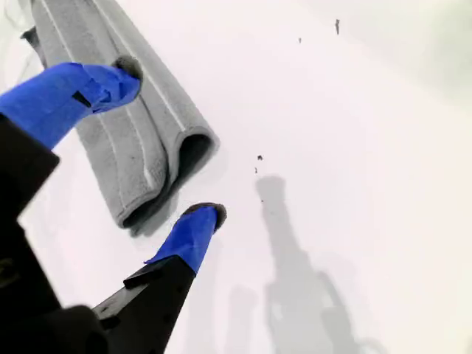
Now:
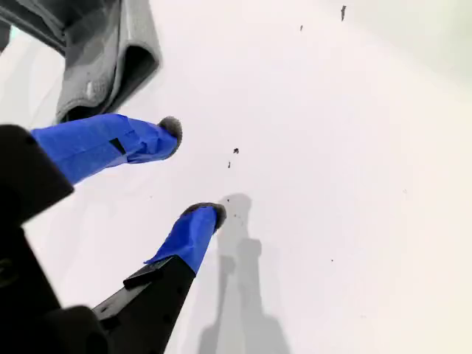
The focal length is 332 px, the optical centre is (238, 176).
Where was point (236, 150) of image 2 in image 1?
[260, 157]
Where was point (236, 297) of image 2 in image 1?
[284, 279]
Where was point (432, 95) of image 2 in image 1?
[424, 106]
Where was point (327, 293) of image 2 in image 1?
[358, 268]
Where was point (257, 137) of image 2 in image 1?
[275, 143]
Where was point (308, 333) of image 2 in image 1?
[348, 299]
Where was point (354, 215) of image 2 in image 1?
[371, 207]
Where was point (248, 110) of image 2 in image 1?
[261, 118]
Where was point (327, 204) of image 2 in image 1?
[348, 199]
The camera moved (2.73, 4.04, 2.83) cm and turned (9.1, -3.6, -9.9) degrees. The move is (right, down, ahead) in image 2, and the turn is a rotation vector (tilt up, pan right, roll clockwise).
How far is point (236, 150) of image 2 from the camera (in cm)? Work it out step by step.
Same point in image 1: (260, 157)
Lens distortion: small
Corrected for the turn = (260, 157) rotated by (-9.1, 3.6, 9.9) degrees = (280, 216)
Disparity in y = 216 - 150 = 66 px
Pixels from centre = 216 - 176 = 40 px
Depth = (focal length * move down - pixels from centre * move ahead) / disparity = (332 * 4.04 - 40 * 2.83) / 66 = (1341.28 - 113.2) / 66 = 1228.08 / 66 = 18.6 cm
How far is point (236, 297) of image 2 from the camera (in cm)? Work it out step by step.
Same point in image 1: (284, 279)
Lens distortion: small
Corrected for the turn = (284, 279) rotated by (-9.1, 3.6, 9.9) degrees = (285, 350)
Disparity in y = 350 - 297 = 53 px
Pixels from centre = 350 - 176 = 174 px
Depth = (focal length * move down - pixels from centre * move ahead) / disparity = (332 * 4.04 - 174 * 2.83) / 53 = (1341.28 - 492.42) / 53 = 848.86 / 53 = 16.0 cm
